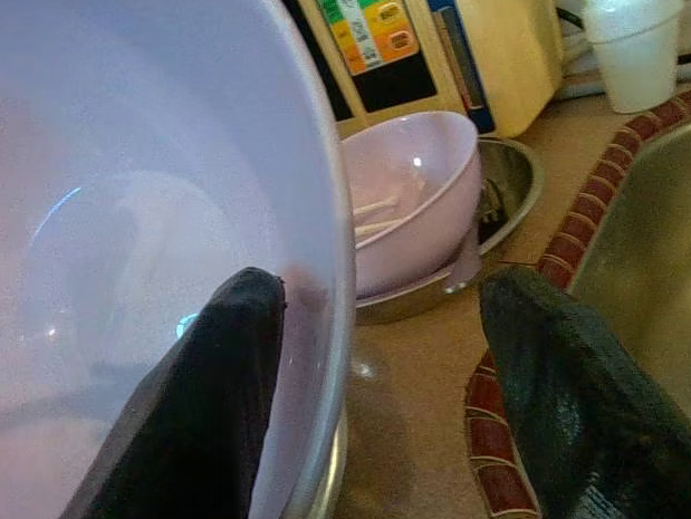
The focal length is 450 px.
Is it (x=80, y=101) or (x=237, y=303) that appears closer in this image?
(x=237, y=303)

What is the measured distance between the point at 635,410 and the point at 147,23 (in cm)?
11.3

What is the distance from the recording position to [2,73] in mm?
111

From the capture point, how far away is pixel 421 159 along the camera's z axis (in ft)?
0.93

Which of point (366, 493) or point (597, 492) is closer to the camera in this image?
point (597, 492)

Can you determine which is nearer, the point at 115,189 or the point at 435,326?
the point at 115,189

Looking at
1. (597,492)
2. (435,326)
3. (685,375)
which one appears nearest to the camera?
(597,492)

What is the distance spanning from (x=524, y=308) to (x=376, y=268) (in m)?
0.14

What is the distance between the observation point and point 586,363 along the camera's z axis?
64 millimetres

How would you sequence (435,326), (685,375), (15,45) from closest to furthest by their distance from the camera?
(15,45) → (435,326) → (685,375)

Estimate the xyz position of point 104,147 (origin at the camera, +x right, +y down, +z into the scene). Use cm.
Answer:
(-6.6, -3.1, 12.3)

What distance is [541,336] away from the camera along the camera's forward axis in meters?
0.07

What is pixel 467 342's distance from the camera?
0.21 m

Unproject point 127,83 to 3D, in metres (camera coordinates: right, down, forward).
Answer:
(-0.054, -0.043, 0.110)

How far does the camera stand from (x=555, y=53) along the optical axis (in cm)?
35.8

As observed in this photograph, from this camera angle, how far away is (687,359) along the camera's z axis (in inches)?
11.91

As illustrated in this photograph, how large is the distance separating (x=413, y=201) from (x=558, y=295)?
20.0 centimetres

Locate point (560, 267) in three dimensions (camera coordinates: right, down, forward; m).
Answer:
(0.111, 0.004, 0.231)

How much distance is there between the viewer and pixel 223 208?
0.397 ft

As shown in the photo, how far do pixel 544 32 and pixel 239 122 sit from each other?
12.58 inches

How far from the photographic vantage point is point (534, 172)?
24.5 centimetres

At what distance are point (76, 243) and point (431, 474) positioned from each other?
14.5 centimetres

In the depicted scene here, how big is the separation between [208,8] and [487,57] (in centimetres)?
25.0
